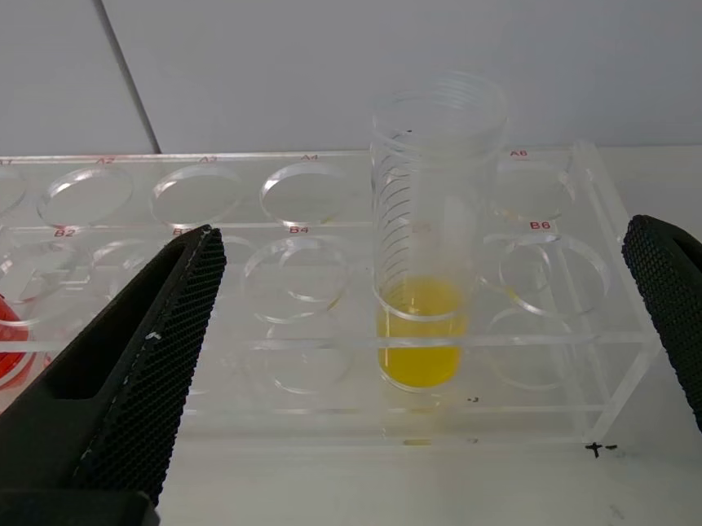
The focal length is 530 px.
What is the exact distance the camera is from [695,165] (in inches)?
11.21

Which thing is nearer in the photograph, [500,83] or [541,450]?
[541,450]

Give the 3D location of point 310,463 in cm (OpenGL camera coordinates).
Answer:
(-1.4, -7.0, -18.6)

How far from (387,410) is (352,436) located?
0.016 m

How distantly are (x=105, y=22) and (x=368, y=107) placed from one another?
134 millimetres

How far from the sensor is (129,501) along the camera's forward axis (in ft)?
0.207

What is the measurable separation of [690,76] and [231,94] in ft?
0.799

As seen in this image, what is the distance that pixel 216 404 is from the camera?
200 mm

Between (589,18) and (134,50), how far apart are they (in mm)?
225

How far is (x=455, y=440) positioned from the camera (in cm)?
18.7

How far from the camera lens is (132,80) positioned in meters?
0.283

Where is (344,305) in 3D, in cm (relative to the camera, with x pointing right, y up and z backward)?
(-0.2, -1.8, -22.0)

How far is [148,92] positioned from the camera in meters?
0.287

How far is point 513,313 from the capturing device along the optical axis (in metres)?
0.211

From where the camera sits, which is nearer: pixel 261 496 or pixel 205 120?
pixel 261 496

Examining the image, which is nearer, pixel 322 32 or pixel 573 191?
pixel 573 191

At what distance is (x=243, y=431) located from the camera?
0.195 m

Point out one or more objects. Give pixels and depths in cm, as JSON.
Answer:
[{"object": "yellow tube", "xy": [423, 285], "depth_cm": 16.3}]
